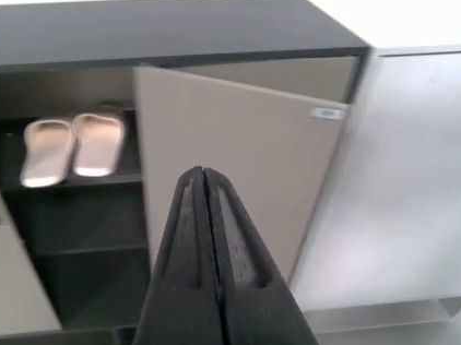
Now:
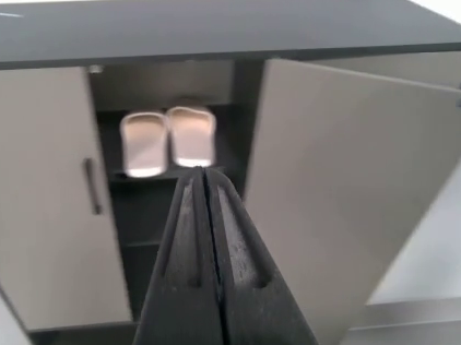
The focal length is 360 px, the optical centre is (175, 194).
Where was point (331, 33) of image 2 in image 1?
[211, 39]
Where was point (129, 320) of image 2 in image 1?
[58, 329]
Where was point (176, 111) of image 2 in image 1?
[85, 118]
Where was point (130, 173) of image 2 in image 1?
[25, 182]
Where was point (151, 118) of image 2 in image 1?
[58, 125]
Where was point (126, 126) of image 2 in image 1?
[31, 133]
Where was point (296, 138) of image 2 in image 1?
[177, 146]
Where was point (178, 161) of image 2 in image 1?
[77, 170]
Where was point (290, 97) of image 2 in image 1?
[162, 106]
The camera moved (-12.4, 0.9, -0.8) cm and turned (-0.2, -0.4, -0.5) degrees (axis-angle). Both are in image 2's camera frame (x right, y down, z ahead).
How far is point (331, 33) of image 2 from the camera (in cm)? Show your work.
In image 1: (211, 39)
Lens distortion: small
Corrected for the turn = (211, 39) rotated by (0.2, 0.4, 0.5) degrees = (215, 38)
Shift in x = 215 - 331 = -116 px
Pixels from centre = 215 - 175 = 40 px
Depth = (focal length * move right - pixels from centre * move ahead) / shift = (360 * (-12.4) - 40 * (-0.8)) / (-116) = (-4464 - (-32)) / (-116) = -4432 / (-116) = 38.2 cm
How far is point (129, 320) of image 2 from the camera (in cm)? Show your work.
In image 1: (58, 329)
Lens distortion: small
Corrected for the turn = (58, 329) rotated by (0.2, 0.4, 0.5) degrees = (60, 326)
Shift in x = 60 - 129 = -69 px
Pixels from centre = 60 - 175 = -115 px
Depth = (focal length * move right - pixels from centre * move ahead) / shift = (360 * (-12.4) - (-115) * (-0.8)) / (-69) = (-4464 - 92) / (-69) = -4556 / (-69) = 66.0 cm
